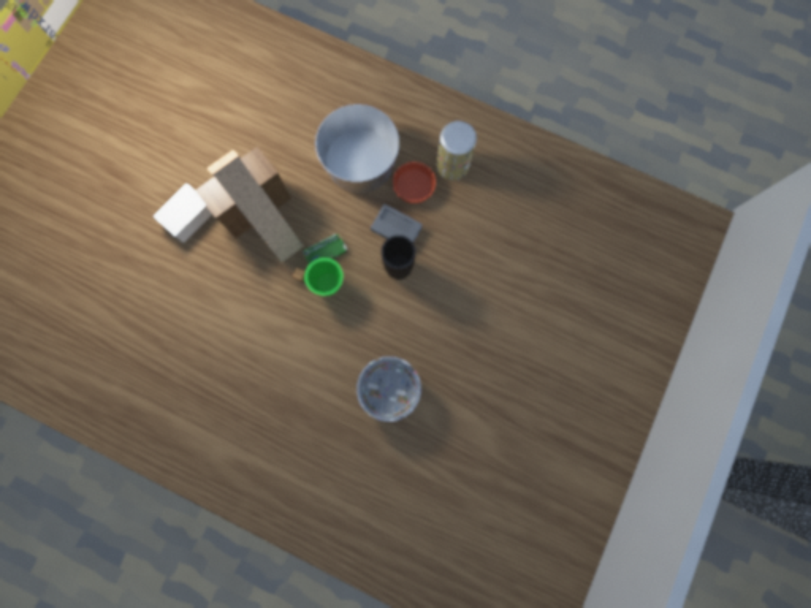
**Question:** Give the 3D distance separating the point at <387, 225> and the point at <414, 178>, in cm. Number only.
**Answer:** 12.0

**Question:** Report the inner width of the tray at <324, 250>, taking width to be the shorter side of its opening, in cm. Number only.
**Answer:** 3.4

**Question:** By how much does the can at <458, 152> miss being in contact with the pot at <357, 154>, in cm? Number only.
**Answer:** 7.7

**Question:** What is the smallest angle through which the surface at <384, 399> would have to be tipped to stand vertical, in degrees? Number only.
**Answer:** 90

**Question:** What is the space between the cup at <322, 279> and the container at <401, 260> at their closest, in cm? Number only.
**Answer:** 7.6

